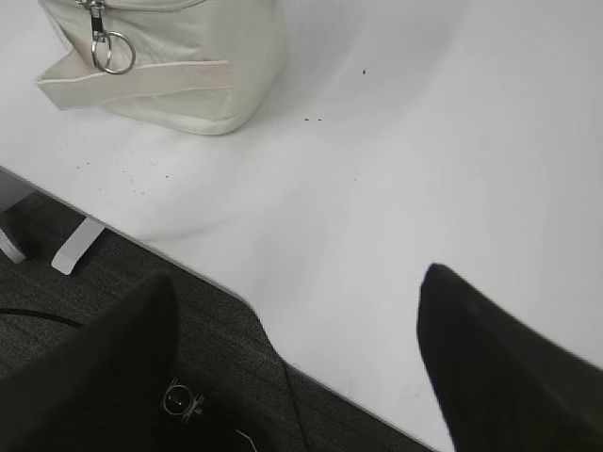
Figure out the three-component gripper-frame offset to the bag @ (185, 65). Answer in centimetres. Reply in plain English. Should be 7.5 centimetres left, 3.0 centimetres up and 23.9 centimetres forward.
